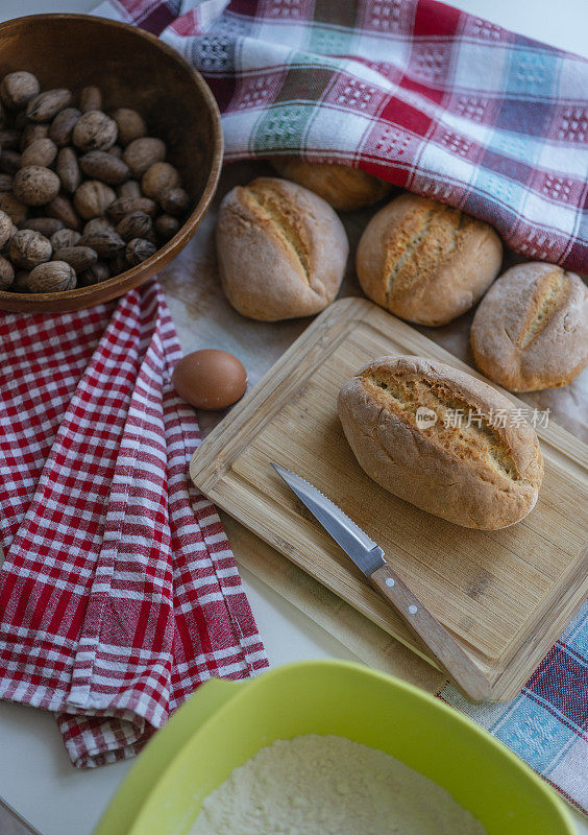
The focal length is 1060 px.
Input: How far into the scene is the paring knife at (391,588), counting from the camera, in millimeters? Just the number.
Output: 715
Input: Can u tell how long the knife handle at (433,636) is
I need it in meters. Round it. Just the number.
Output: 0.11
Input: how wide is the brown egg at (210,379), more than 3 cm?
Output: Yes.
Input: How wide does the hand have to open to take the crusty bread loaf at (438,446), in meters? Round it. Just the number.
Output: 0.09
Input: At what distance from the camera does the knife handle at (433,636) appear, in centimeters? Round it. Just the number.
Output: 71
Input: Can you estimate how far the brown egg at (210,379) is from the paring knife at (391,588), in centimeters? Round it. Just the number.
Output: 20
